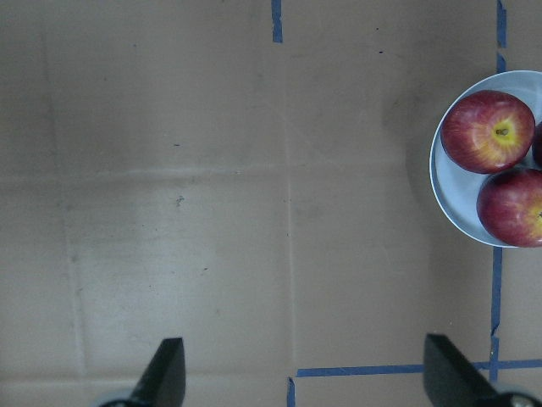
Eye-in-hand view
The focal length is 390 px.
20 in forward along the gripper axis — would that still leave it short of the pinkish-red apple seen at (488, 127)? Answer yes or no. No
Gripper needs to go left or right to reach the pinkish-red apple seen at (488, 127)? right
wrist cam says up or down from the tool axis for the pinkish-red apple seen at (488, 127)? up
